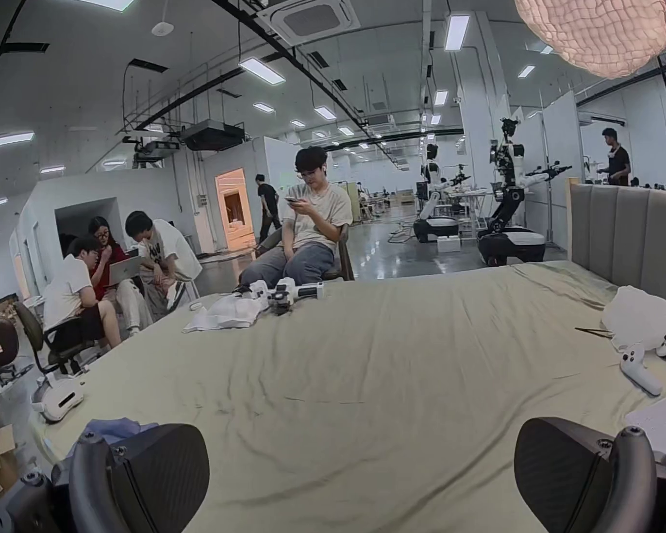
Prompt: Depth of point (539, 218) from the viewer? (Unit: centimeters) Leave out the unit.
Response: 312.8

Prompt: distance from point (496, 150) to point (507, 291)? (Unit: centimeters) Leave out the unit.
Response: 224.0

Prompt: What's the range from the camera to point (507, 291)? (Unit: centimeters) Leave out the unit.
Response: 80.2

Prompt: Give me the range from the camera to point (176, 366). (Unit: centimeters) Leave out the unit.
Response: 73.5

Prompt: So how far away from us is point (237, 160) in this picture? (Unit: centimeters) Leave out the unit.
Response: 743.0

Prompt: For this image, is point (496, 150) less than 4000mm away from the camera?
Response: yes

